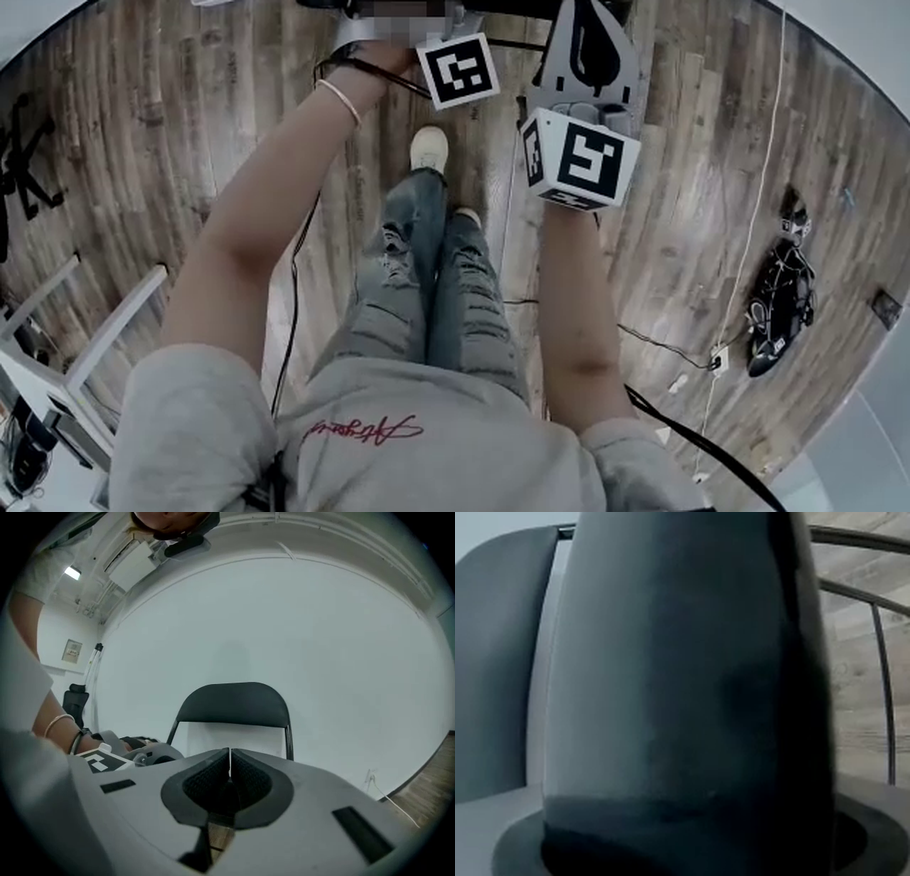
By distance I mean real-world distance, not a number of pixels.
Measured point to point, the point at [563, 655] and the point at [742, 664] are 2.5 inches apart.
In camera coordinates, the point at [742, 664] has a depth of 3.0 inches.
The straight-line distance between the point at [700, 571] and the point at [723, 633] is 0.9 inches.
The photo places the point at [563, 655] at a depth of 3.5 inches.
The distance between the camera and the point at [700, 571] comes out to 3.0 inches.
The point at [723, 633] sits 3.0 inches from the camera.
